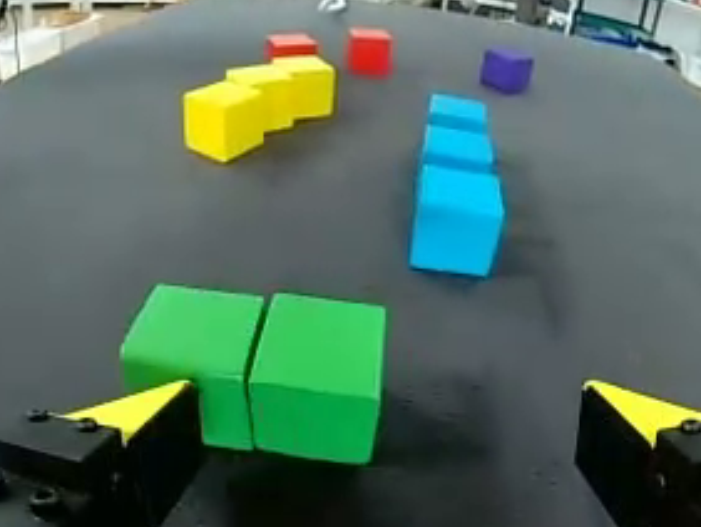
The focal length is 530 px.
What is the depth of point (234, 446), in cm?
11.5
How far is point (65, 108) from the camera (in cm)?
28.7
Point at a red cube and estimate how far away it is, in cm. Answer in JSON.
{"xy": [369, 43], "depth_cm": 39.3}
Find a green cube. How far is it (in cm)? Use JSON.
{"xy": [319, 359], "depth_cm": 11.4}
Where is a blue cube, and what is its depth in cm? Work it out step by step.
Pixel: (461, 200)
Edge pixels: (453, 271), (465, 172)
Span in the image = sqrt((465 - 453)**2 + (271 - 172)**2) = 100 px
Real span ~ 3.8 cm
Distance = focal length * real span / span in the image = 530 * 3.8 / 100 = 20.1 cm
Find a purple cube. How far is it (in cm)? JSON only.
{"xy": [505, 68], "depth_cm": 40.4}
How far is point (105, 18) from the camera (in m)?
3.560
